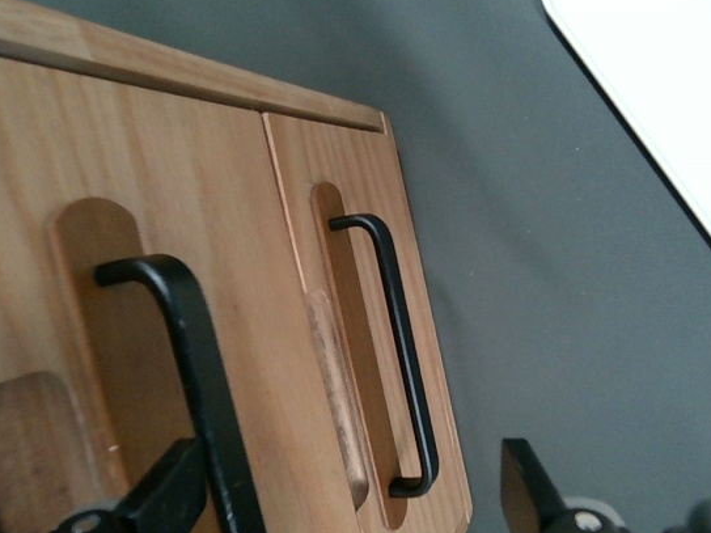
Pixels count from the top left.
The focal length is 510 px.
* **the handle located at x=168, y=279 distance from fingertips:** 7 centimetres.
